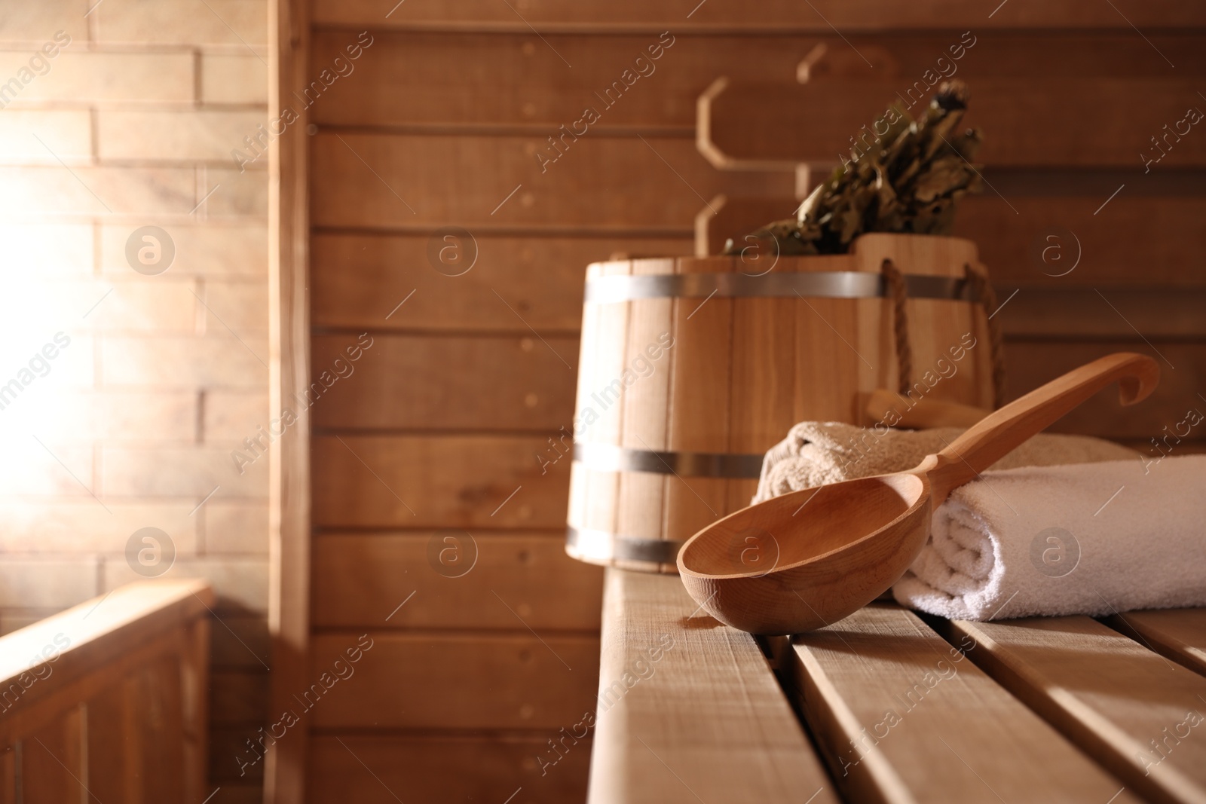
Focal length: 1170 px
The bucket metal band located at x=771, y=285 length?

approximately 274 millimeters

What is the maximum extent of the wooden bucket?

approximately 327 millimeters

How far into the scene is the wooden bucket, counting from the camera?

approximately 831 millimeters

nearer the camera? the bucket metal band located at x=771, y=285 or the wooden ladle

the wooden ladle

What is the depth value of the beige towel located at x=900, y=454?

approximately 752 millimeters

